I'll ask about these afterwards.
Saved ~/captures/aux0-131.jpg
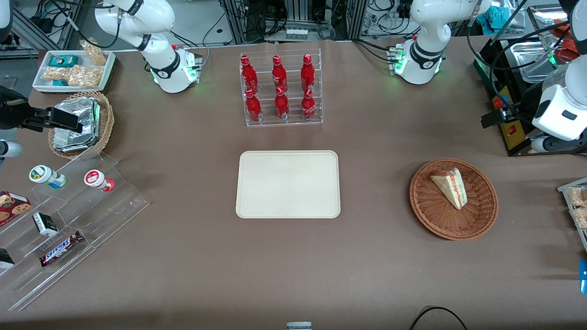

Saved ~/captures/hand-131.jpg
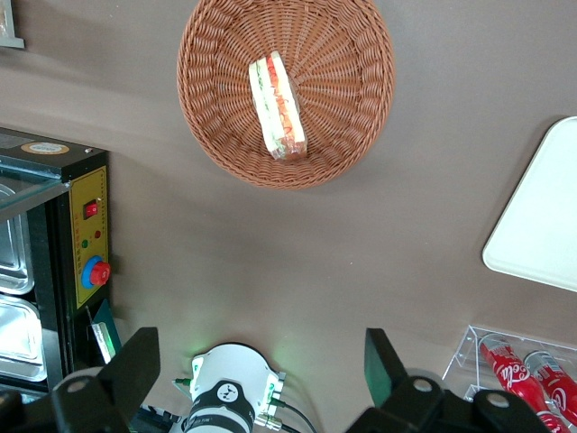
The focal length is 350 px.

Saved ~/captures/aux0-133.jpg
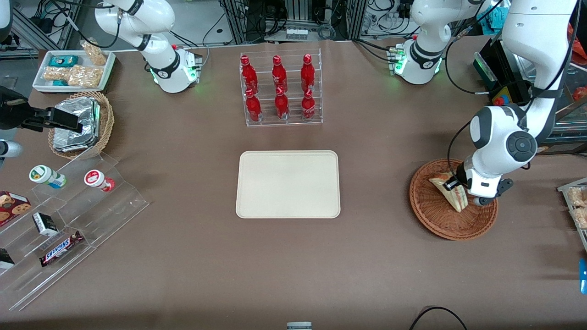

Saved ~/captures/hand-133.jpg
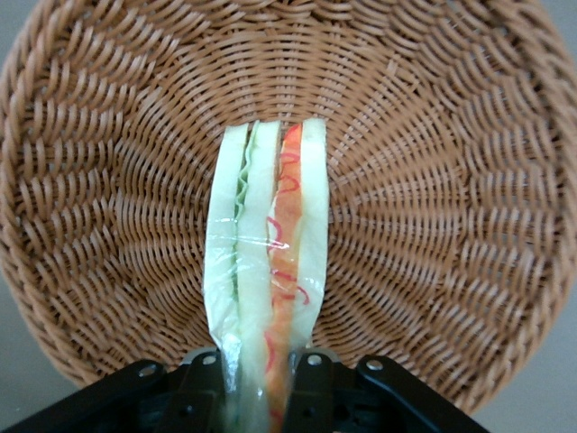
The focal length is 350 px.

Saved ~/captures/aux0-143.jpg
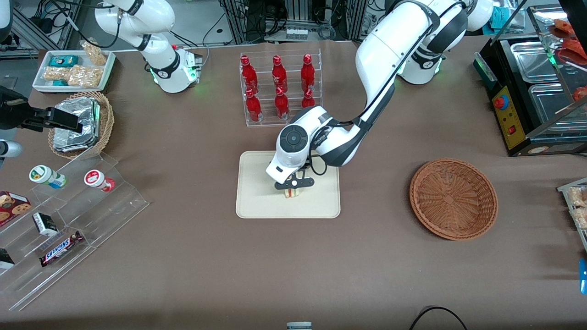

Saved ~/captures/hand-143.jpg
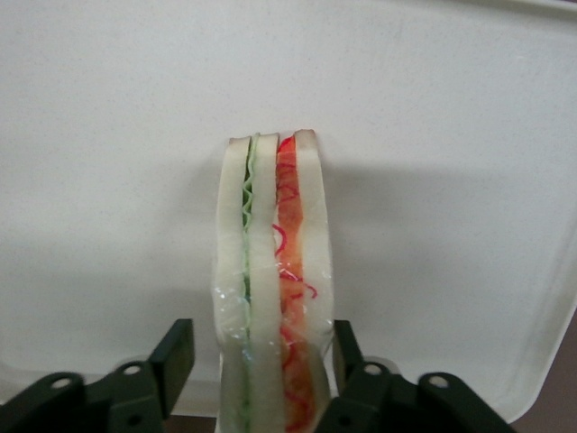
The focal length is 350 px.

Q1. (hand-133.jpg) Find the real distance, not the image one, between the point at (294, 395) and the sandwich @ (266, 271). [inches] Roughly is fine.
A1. 2 in

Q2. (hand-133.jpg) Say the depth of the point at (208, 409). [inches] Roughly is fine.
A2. 4 in

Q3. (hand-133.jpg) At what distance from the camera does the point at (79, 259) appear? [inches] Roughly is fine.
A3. 8 in

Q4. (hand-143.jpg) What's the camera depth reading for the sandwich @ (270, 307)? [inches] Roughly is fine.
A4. 5 in

